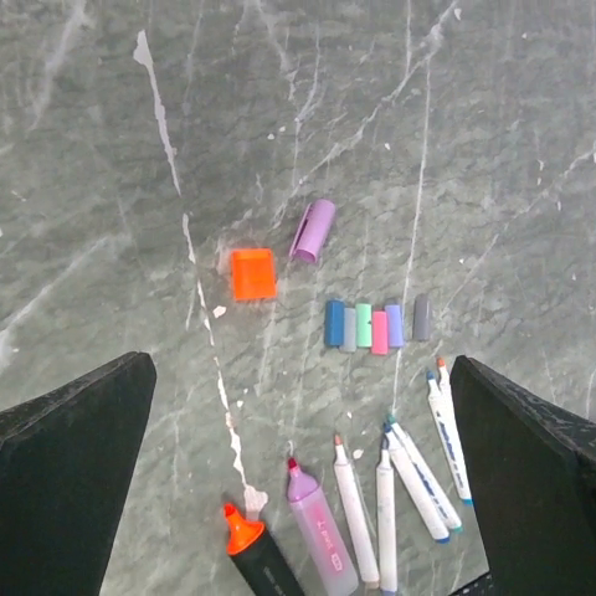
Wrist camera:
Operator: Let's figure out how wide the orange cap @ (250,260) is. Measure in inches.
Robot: I'd say 1.0 inches.
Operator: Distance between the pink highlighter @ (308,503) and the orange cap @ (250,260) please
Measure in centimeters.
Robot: Around 16.1 centimeters.
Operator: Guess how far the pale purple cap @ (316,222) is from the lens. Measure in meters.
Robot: Maybe 0.350 meters.
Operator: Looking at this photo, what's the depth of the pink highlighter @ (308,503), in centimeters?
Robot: Its depth is about 34.7 centimeters.
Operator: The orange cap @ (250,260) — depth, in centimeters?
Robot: Looks like 33.5 centimeters.
